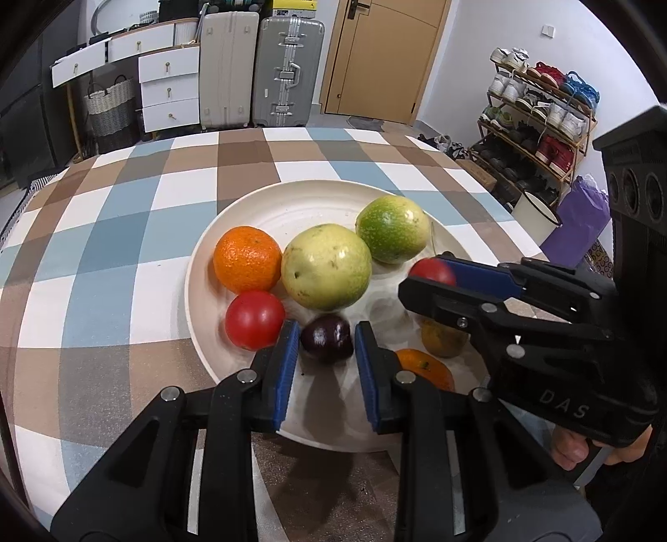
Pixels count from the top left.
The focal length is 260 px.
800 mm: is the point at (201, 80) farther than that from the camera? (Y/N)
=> Y.
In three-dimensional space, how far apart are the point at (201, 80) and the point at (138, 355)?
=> Around 2126 mm.
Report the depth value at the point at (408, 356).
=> Around 126 mm.
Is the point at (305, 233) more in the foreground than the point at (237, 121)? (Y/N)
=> Y.
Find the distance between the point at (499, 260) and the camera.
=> Around 263 mm.
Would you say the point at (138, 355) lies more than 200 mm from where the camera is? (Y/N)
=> N.
